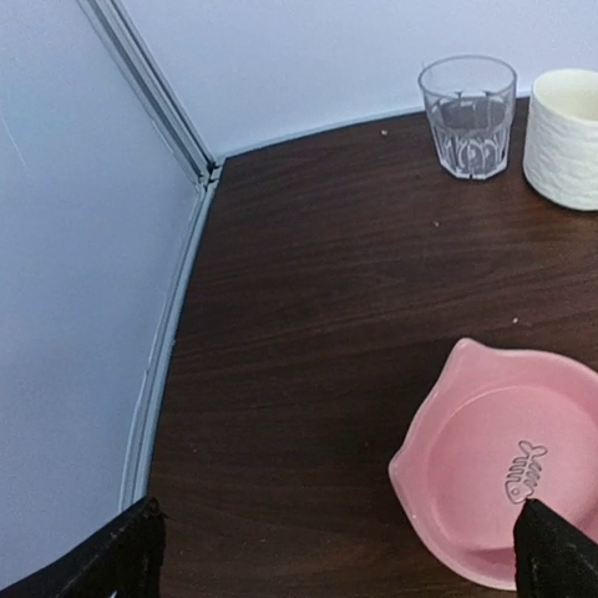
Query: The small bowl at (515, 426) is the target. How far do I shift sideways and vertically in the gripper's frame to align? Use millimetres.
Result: right by 102 mm / down by 67 mm
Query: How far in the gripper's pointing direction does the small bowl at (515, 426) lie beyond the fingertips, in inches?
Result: 4.5 in
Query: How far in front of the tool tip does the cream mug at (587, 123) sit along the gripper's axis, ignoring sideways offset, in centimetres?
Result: 21.1 cm
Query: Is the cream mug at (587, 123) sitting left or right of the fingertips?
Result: right
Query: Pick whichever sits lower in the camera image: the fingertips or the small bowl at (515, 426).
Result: the fingertips
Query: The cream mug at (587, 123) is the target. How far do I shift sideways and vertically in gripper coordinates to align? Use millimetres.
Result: right by 173 mm / up by 108 mm
